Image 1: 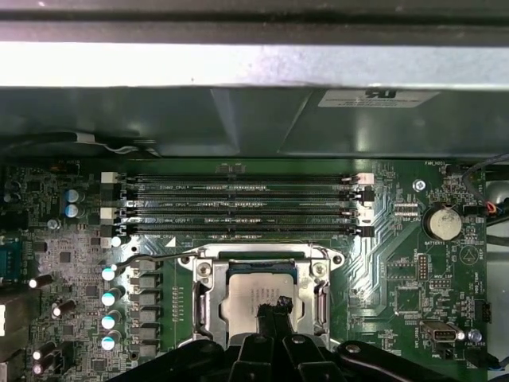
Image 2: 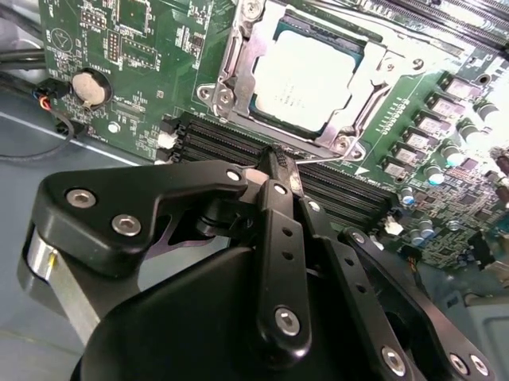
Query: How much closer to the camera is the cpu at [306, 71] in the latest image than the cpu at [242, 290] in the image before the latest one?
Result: 3.6 centimeters
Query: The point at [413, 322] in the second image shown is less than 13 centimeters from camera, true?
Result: yes
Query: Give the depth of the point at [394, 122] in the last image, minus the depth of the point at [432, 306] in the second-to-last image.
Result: -2.9 centimeters
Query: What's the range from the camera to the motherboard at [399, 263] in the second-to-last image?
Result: 19.9 centimeters
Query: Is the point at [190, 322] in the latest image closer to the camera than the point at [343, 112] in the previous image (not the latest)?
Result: yes
